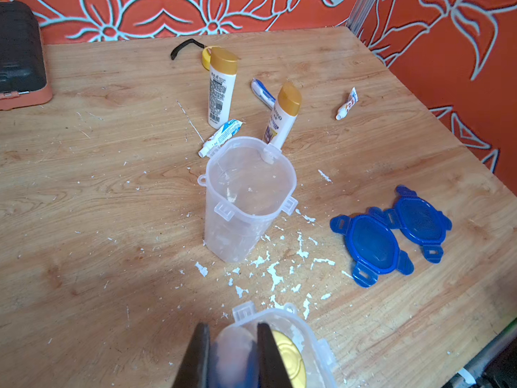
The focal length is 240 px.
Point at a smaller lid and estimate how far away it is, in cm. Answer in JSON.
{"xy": [223, 58], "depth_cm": 32.0}
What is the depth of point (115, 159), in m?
0.354
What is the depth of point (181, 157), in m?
0.376
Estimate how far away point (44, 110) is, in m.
0.371
